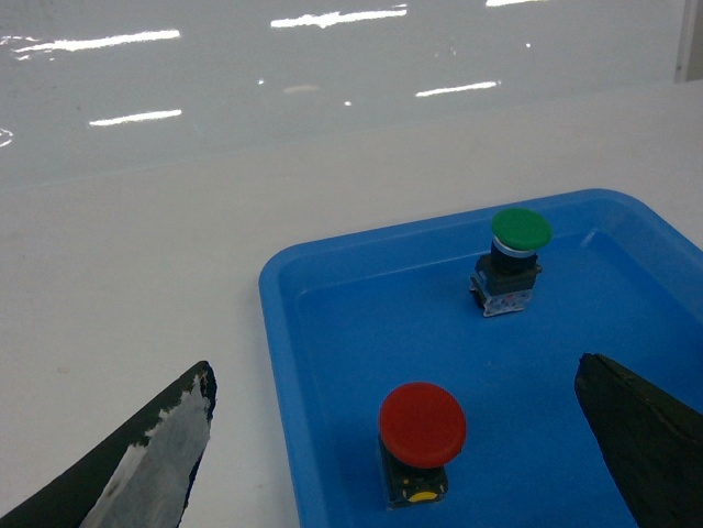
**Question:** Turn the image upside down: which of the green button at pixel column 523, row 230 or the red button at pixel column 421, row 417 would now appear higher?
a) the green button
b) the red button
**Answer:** b

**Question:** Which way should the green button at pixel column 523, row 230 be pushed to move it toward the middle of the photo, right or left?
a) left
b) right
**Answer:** a

